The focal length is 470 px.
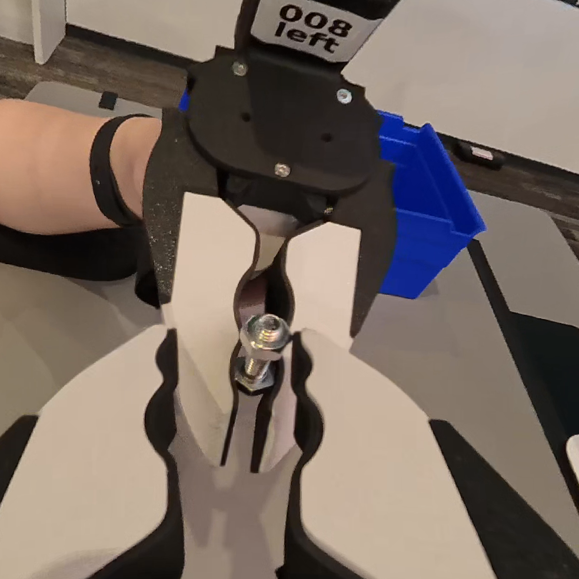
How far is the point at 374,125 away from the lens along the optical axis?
197 mm

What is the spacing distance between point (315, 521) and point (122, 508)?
3.0 centimetres

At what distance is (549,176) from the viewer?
3286 mm

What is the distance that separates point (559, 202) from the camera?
3.025 meters

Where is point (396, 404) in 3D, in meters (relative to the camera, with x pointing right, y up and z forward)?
(0.021, -0.024, 0.097)

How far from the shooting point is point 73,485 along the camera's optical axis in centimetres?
6.9

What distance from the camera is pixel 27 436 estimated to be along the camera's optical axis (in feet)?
0.258

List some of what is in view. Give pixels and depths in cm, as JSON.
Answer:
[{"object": "bolt", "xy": [250, 372], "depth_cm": 15.0}]

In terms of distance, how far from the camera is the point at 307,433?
0.313 ft

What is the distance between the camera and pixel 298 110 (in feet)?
0.619

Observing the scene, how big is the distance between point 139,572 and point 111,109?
67.6 cm

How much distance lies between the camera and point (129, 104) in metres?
0.669

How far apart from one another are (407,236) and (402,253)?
23 mm

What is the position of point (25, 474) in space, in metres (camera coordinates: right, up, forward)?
(-0.044, -0.031, 0.070)
